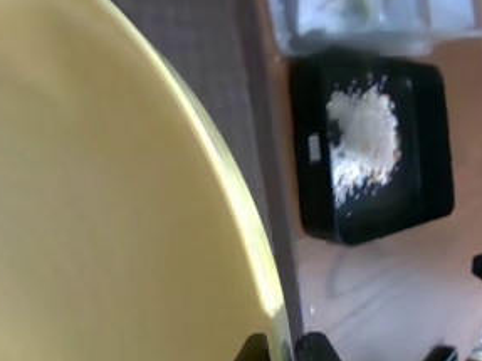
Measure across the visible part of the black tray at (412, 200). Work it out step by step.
Real size ≈ 19.9 cm
Edge pixels: (364, 55), (379, 235)
Size in the image = √((379 − 364)² + (235 − 55)²) = 181 px
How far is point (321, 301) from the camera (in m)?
0.529
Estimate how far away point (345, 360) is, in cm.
55.5
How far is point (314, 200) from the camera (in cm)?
49.5
